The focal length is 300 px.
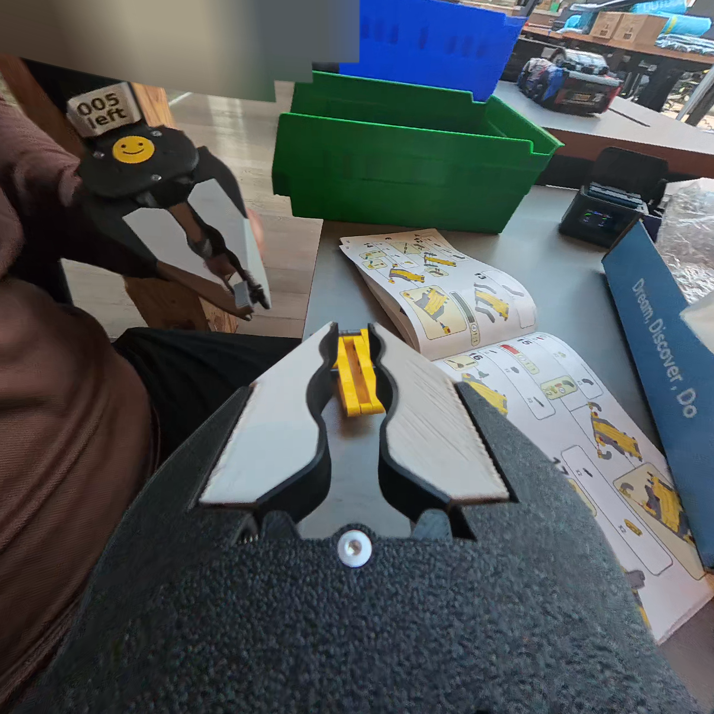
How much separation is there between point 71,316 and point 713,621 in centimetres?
46.4

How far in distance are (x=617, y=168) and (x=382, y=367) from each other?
1.581 feet

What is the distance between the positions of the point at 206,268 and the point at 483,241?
324 mm

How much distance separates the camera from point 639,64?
2.157 meters

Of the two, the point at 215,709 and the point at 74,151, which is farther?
the point at 74,151

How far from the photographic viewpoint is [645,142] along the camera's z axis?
1.578ft

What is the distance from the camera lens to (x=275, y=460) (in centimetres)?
7.1

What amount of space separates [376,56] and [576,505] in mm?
671

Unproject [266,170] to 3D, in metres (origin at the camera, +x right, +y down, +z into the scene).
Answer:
(-0.641, -1.316, 2.113)

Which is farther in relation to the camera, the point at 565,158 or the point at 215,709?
the point at 565,158

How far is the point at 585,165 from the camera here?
501mm

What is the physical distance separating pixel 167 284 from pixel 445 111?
0.720 metres

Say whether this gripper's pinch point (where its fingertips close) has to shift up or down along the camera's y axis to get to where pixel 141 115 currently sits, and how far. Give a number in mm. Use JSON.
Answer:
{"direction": "up", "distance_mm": 152}

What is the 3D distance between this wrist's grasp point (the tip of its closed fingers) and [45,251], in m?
0.368

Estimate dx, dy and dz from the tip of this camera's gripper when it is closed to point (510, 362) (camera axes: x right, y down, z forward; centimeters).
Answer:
(11.9, 1.8, 7.9)

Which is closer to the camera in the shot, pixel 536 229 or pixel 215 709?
pixel 215 709

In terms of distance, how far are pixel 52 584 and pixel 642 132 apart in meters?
0.927

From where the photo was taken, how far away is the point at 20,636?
16.0 centimetres

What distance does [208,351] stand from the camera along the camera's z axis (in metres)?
0.360

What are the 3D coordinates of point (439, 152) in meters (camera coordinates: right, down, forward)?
(0.083, -0.206, 0.302)

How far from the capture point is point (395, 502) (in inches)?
2.94

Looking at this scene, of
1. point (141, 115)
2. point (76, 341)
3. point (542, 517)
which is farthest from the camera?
point (76, 341)

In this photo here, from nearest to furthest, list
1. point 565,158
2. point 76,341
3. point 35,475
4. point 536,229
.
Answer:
point 35,475, point 76,341, point 536,229, point 565,158

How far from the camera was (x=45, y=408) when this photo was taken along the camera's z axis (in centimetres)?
19.2

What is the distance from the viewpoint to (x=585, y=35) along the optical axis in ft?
7.502

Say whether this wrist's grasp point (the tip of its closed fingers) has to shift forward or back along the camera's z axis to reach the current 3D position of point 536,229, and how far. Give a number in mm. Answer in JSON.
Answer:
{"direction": "forward", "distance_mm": 253}

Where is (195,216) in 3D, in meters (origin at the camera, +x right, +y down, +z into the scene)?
(-0.107, -0.093, 0.198)
